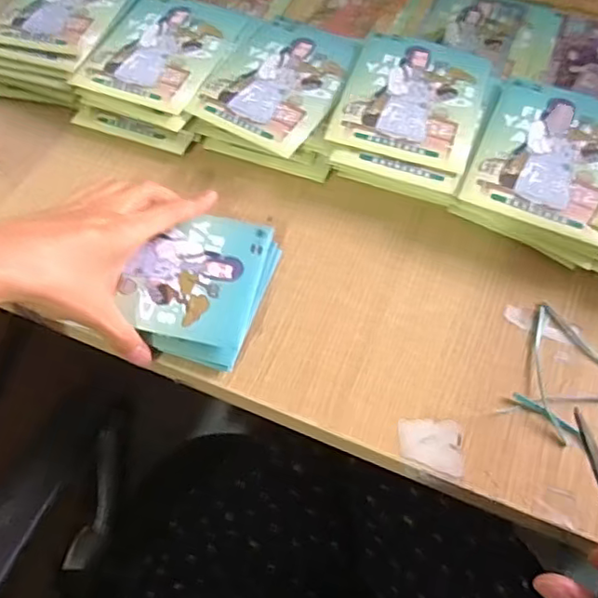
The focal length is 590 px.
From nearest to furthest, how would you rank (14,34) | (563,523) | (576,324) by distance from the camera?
(563,523) → (576,324) → (14,34)

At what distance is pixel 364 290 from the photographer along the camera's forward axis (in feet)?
1.459

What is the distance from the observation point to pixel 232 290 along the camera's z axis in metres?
0.416

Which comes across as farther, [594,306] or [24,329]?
[24,329]

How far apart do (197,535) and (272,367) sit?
0.245 m

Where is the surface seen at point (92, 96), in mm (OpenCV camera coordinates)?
(-178, -173, 514)

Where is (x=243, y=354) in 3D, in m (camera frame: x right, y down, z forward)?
(-0.040, 0.040, 0.414)

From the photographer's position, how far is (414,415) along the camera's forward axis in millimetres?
393

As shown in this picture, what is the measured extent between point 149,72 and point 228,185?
123 millimetres

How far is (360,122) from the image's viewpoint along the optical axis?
0.480 meters

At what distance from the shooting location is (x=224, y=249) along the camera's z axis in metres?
0.436

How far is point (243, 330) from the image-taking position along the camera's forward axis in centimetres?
40.9

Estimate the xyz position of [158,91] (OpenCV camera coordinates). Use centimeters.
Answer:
(-11.9, -17.3, 50.6)

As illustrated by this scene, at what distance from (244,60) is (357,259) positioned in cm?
21.3

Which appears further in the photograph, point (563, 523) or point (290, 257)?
point (290, 257)

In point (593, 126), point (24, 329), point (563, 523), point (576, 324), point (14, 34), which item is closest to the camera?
point (563, 523)

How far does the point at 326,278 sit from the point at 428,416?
127 millimetres

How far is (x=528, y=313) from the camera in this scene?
43.5 centimetres

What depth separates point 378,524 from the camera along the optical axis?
515mm

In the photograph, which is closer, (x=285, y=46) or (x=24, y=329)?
(x=285, y=46)

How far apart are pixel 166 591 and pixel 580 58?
61.9cm

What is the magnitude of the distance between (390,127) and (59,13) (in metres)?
0.326

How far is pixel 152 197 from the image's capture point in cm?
41.9
